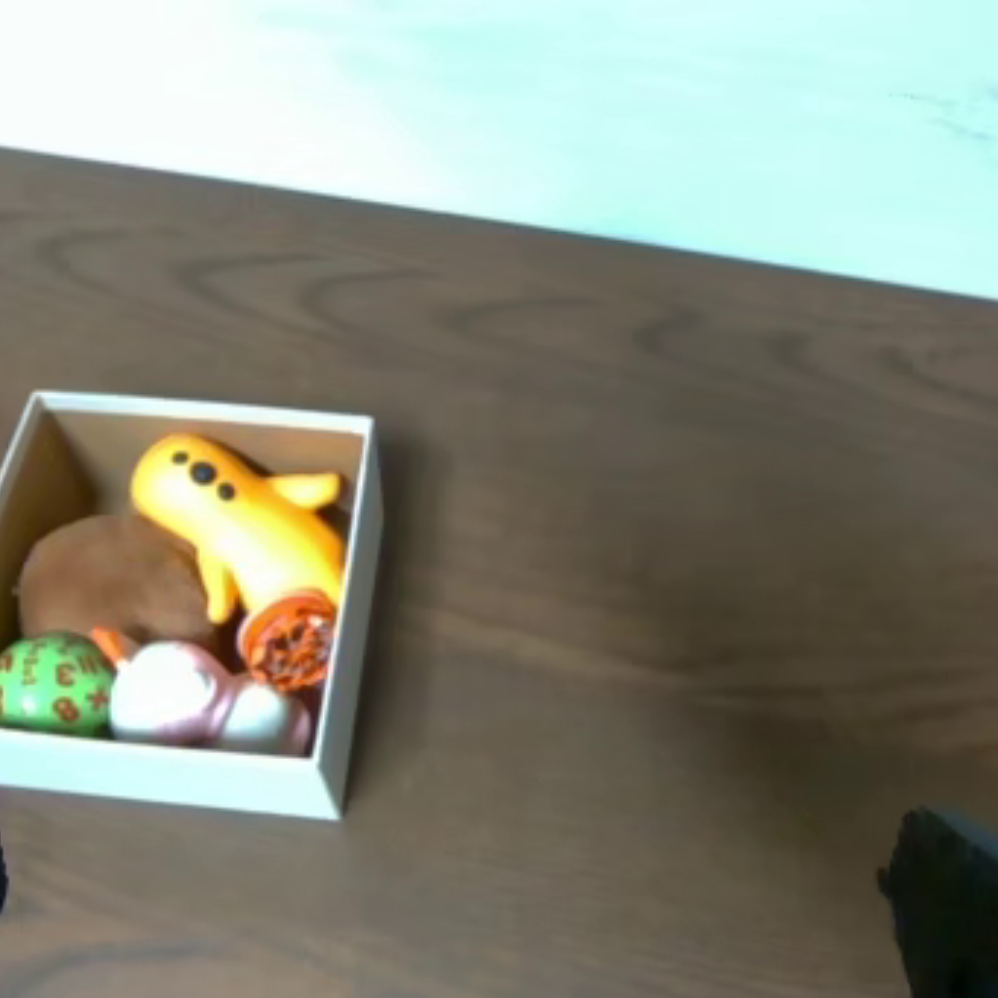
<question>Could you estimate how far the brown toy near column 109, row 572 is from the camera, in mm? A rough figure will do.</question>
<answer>472</answer>
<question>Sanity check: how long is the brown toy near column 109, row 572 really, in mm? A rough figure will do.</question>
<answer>87</answer>
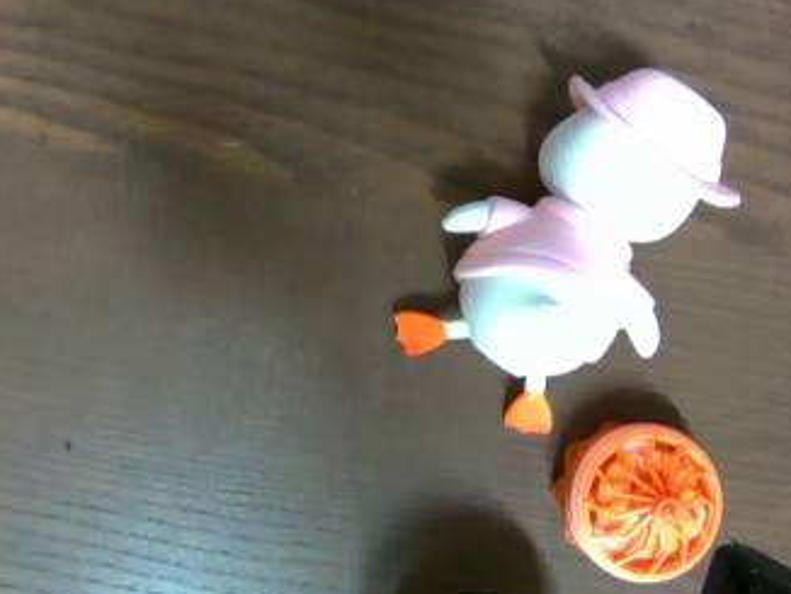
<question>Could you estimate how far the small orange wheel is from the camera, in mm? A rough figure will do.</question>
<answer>257</answer>
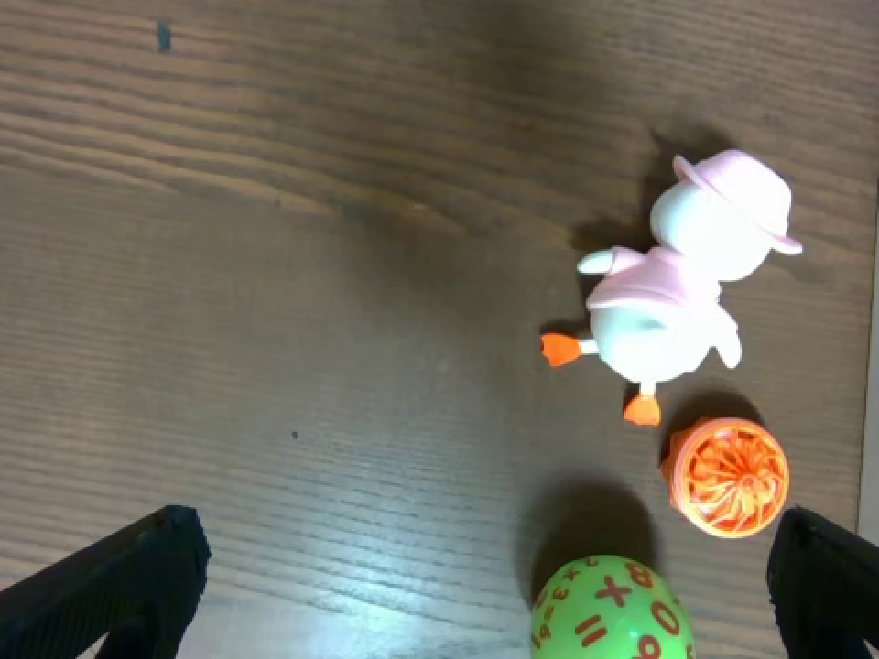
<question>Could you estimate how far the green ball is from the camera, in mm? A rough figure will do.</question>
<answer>220</answer>
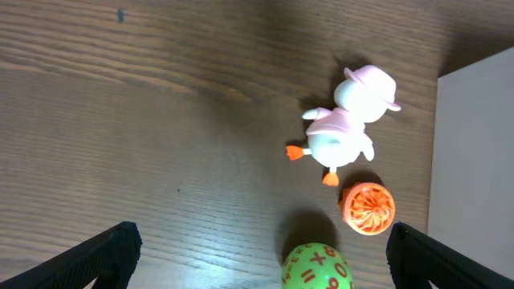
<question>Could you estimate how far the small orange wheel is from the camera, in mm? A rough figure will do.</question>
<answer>257</answer>
